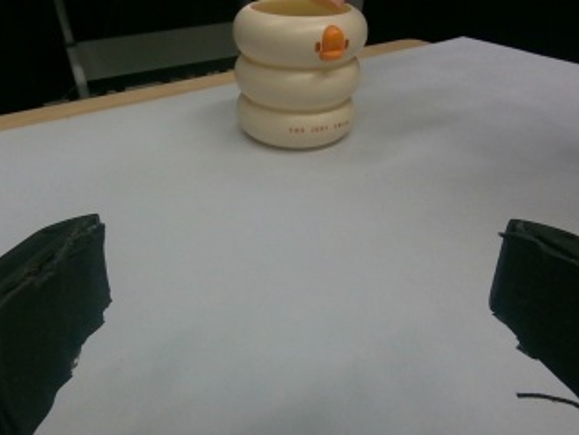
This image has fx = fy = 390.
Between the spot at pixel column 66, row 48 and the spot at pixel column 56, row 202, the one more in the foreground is the spot at pixel column 56, row 202.
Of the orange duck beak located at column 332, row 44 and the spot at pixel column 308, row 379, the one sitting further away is the orange duck beak located at column 332, row 44.
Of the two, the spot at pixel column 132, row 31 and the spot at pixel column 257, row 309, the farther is the spot at pixel column 132, row 31.
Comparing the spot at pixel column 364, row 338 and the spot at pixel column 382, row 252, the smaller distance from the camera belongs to the spot at pixel column 364, row 338.
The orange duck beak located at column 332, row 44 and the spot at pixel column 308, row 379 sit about 0.214 metres from each other.
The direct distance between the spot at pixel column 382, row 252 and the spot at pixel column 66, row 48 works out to 1.611 metres.
